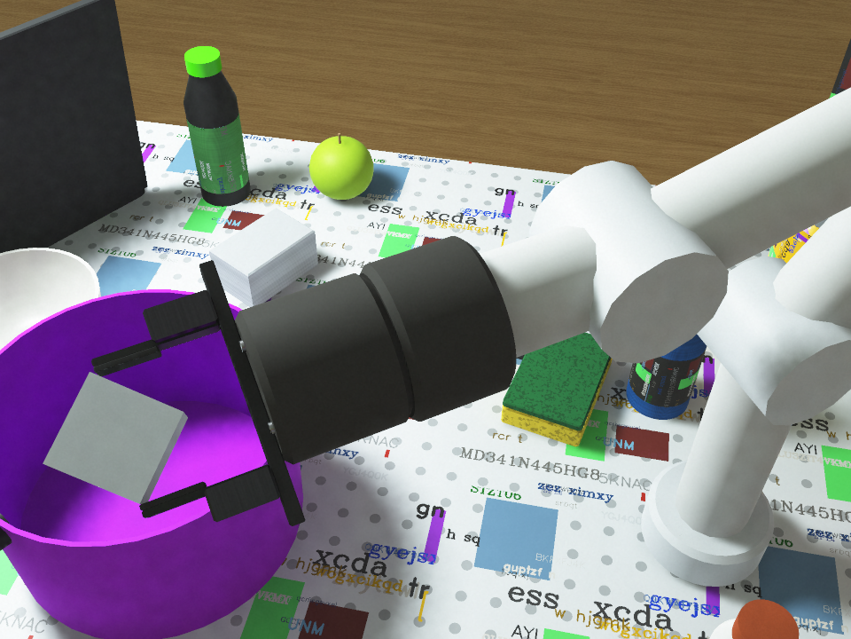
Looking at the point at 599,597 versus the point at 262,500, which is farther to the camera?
the point at 599,597

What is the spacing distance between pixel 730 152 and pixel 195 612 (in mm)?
407

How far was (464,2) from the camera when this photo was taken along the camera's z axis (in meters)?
2.553

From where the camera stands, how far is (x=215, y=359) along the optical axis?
67.4 centimetres

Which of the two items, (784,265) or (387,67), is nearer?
(784,265)

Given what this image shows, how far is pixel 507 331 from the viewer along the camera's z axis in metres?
0.368

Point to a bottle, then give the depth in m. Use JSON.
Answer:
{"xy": [214, 130], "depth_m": 0.827}

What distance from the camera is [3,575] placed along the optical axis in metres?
0.612

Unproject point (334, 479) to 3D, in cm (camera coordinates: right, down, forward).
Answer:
(-6.5, 11.4, 66.7)

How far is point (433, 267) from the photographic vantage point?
37.1cm

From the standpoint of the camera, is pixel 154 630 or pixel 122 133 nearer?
pixel 154 630

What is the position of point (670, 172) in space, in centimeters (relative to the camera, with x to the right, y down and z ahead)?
(52.6, -31.5, 200.9)

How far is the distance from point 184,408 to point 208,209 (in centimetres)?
24.6

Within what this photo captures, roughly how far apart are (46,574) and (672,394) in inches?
17.15

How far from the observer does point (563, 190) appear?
0.413 m

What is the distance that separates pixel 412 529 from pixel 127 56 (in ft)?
6.611

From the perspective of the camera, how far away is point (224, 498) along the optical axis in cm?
35.5

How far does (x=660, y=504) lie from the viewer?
0.613 metres
